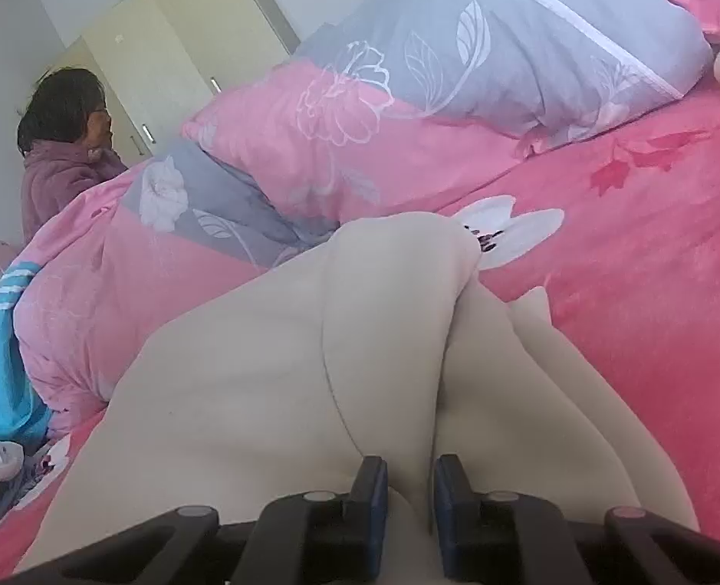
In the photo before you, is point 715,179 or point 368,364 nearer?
point 368,364

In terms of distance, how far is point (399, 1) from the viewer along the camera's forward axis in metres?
0.54

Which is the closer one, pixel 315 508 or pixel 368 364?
pixel 315 508

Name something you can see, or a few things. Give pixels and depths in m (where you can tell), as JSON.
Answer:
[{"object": "beige garment", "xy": [277, 375]}, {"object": "cabinet", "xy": [169, 45], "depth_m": 2.222}, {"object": "person", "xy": [62, 152], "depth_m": 1.175}]

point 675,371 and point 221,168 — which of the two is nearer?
point 675,371

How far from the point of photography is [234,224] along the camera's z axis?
2.239 feet

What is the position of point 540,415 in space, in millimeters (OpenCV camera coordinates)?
(45, 30, 136)

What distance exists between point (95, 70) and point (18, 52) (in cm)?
52.3

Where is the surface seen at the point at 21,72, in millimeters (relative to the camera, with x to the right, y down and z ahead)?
(-1635, -1082, 2256)

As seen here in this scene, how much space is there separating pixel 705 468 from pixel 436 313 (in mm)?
95

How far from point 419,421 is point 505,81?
0.46 metres

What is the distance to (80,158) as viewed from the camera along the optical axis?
1187 mm

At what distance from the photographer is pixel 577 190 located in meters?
0.44

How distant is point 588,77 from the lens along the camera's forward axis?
50.1cm

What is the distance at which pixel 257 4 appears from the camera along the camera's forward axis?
2155 millimetres

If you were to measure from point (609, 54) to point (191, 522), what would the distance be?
0.55m

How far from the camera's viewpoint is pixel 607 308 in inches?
9.44

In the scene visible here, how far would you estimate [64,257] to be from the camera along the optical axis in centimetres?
73.6
